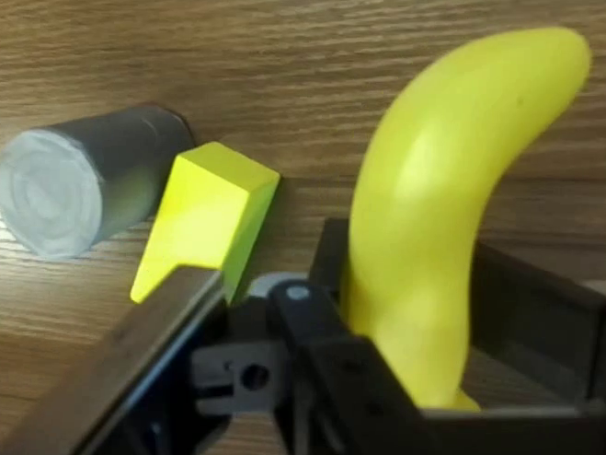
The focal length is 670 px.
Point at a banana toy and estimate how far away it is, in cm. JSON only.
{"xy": [436, 163], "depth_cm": 14.0}
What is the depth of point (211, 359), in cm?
11.5
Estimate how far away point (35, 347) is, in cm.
32.5
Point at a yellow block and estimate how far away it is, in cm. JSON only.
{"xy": [196, 214], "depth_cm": 23.5}
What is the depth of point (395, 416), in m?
0.09
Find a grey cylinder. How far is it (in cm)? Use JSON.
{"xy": [96, 175], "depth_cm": 20.9}
